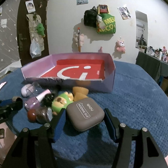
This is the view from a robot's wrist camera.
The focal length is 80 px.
Tell me how far into the scene the point at (139, 38) sits, measured from the camera.
A: 43.6 cm
B: 114.8 cm
C: 70.7 cm
=> B
Taking the grey eye-shadow case at (85, 113) as the closer one, how much farther is the point at (91, 81)?
A: 7.9 cm
B: 3.9 cm
C: 16.1 cm
=> A
how far between the grey eye-shadow case at (85, 113) and the point at (131, 71)
A: 19.5 cm
B: 33.4 cm
=> B
So how far is the point at (84, 74) from the point at (139, 38)?
A: 326.0 cm
B: 170.1 cm
=> B
